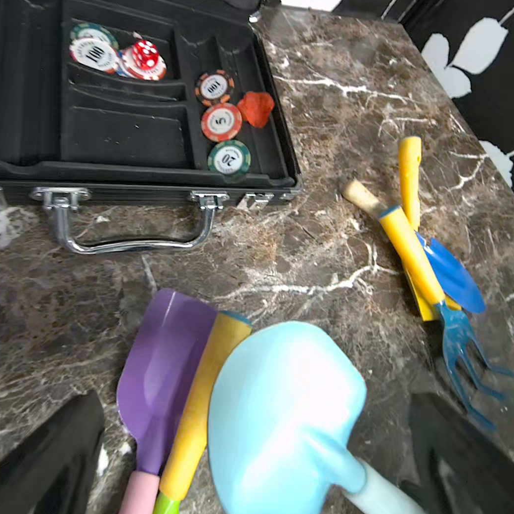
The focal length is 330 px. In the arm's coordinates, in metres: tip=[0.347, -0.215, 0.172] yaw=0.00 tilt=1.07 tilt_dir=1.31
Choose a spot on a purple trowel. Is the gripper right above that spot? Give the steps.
Purple trowel: pixel (163, 368)
Where the gripper would land: (212, 413)
Offset right in the image ≈ -0.001 m
Offset up in the image ≈ 0.029 m
Image right, in the arm's axes = (cos(yaw), sin(yaw)) = (cos(0.00), sin(0.00)) = (1.000, 0.000)
Image up, in the arm's axes = (-sin(yaw), cos(yaw)) = (0.000, 1.000)
Move = offset right × image right + offset up × image up = -0.001 × (1.000, 0.000) + 0.029 × (0.000, 1.000) = (-0.001, 0.029) m
Target = tip + move = (0.347, -0.215) + (-0.001, 0.029) = (0.346, -0.186) m
Distance to move = √((-0.001)² + 0.029²) = 0.029 m
Lined up (within 0.02 m)? 0.029 ≥ 0.02, so no
